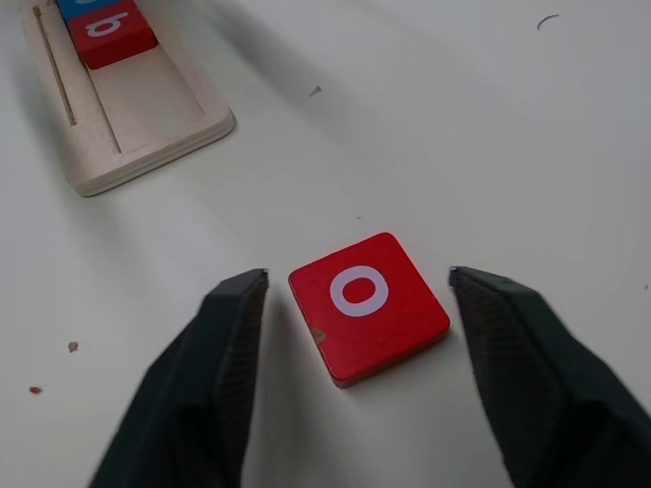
<question>Checking: how far is the wooden tray at pixel (121,113) from my camera right now? (Unit: millimeters) Answer in JSON.</question>
<answer>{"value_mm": 157}</answer>
<question>From the camera's point of view, which is nearer: the surface at (385,391) or the surface at (255,149)? Answer in JSON.</question>
<answer>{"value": "surface at (385,391)"}</answer>
<question>Quick check: how far is the wooden tray at pixel (121,113) from the surface at (428,62)? (Unit: millimeters) Answer in JSON.</question>
<answer>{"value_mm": 126}</answer>
